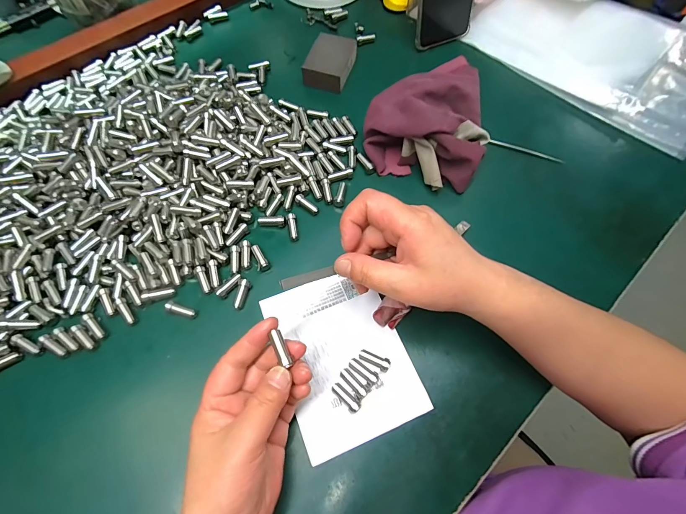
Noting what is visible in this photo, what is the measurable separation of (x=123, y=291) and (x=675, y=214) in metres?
0.54

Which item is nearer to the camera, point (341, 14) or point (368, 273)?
point (368, 273)

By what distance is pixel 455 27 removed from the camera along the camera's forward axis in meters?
0.46

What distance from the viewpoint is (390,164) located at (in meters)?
0.37

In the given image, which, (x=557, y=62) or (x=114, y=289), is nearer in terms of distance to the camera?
(x=114, y=289)

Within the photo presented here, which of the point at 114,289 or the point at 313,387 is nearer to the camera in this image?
the point at 313,387

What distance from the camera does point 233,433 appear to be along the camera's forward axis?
8.06 inches

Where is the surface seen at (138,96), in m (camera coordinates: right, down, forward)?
(-0.227, -0.179, 0.372)

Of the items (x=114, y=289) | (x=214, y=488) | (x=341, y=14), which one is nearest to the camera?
(x=214, y=488)

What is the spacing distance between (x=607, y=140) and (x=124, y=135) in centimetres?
53.2

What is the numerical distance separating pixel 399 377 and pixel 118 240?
293 mm

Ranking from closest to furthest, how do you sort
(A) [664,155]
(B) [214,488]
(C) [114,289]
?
(B) [214,488]
(C) [114,289]
(A) [664,155]

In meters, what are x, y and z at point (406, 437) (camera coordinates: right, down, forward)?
(0.050, 0.143, 0.264)

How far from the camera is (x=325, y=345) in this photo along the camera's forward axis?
0.29 metres

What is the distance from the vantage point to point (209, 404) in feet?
0.73

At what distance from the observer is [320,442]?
0.862 feet

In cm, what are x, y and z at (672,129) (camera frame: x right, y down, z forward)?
(37.7, -14.6, 38.3)

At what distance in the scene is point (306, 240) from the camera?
0.34 metres

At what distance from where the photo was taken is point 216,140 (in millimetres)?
346

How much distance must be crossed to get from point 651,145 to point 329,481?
1.575 ft

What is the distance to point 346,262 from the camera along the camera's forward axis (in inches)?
9.40

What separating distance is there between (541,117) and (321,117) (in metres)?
0.26

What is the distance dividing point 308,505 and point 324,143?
13.18 inches
